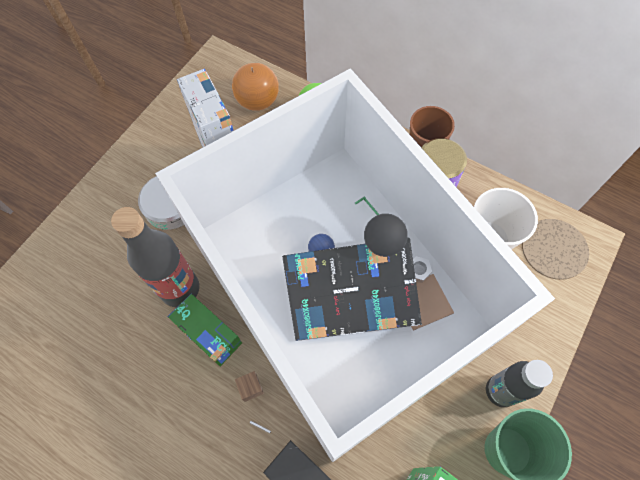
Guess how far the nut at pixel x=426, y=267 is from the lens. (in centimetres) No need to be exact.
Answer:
Maybe 77 cm.
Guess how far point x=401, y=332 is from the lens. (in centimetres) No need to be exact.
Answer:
Maybe 75 cm.
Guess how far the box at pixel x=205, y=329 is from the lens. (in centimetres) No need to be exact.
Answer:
Maybe 71 cm.
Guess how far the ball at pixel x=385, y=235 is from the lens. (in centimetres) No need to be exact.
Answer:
Maybe 66 cm.
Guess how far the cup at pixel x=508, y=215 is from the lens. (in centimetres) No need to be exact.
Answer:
Maybe 79 cm.
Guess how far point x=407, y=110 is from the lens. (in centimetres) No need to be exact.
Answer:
Maybe 138 cm.
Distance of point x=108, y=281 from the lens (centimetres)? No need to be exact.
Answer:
79 cm, roughly.
